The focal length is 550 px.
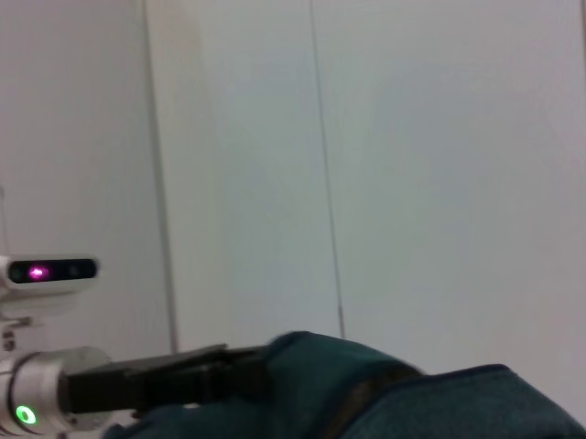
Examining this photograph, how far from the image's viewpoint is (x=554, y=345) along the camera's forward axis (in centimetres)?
47.1

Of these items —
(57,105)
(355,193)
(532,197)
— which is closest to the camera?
(532,197)

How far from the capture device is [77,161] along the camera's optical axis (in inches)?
49.26

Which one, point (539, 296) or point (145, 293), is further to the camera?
point (145, 293)

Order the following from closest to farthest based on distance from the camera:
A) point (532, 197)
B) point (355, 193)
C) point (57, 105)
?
point (532, 197) → point (355, 193) → point (57, 105)

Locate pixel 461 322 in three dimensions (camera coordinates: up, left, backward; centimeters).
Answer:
(-10.0, -16.2, -55.4)

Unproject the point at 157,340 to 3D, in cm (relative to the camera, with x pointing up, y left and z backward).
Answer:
(-29.1, 34.7, -136.1)

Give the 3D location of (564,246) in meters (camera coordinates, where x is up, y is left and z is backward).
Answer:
(-0.020, -0.214, -0.452)

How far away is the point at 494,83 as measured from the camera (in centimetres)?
48.8

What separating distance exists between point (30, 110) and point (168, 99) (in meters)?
0.303

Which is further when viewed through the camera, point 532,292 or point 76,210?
point 76,210

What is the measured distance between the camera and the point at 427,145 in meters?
0.565

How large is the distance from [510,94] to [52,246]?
3.528 feet

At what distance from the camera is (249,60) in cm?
85.4

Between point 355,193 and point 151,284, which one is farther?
point 151,284

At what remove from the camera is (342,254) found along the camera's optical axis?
0.716 m

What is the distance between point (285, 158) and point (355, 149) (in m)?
0.167

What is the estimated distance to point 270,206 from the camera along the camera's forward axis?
0.861 metres

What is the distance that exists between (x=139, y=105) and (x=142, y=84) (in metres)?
0.049

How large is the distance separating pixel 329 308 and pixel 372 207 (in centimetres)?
17.9

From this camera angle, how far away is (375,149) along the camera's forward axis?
633 mm

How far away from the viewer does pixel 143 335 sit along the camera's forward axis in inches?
53.04

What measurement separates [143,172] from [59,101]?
0.761ft
